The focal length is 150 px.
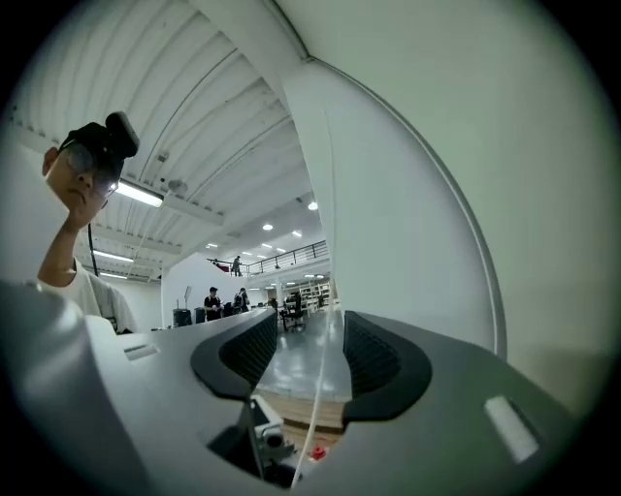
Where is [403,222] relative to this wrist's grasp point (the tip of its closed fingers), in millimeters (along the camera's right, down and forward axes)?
(120, -78, 55)

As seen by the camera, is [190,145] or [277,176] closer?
[190,145]

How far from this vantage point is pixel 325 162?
0.253 meters

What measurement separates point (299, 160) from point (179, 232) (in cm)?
251.1

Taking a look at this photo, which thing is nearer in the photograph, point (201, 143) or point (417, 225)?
point (417, 225)

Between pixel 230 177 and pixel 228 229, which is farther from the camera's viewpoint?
pixel 228 229

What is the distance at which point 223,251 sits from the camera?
13.785 ft

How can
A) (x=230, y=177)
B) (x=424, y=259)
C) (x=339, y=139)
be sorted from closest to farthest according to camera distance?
(x=424, y=259) < (x=339, y=139) < (x=230, y=177)

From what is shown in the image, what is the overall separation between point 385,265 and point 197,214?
7.727ft

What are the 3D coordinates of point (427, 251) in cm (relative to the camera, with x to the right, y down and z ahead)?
(14.0, 1.0, 14.9)

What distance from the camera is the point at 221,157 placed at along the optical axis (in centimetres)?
122.6

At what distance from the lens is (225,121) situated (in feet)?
2.974

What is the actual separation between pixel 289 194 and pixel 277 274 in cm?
330.6

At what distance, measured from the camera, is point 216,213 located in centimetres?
202.6

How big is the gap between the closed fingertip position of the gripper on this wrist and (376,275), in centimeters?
10.9

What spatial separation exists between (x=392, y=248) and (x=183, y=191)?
1717 millimetres

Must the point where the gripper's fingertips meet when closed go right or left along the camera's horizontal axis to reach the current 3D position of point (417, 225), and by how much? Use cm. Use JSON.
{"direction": "right", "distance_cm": 13.7}

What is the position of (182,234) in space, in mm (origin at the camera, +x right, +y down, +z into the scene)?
(-2475, -157, 2306)

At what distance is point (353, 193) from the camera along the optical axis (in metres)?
0.220

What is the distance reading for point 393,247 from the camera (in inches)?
6.45

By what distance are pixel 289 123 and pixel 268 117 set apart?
0.194 metres

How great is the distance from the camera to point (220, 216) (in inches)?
81.94

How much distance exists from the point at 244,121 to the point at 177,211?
1.463 meters

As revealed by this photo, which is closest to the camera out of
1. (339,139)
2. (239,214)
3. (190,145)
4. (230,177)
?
(339,139)

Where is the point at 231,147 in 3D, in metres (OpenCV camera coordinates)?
(-0.759, -0.916, 1.157)

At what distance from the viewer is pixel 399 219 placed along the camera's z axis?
0.164m
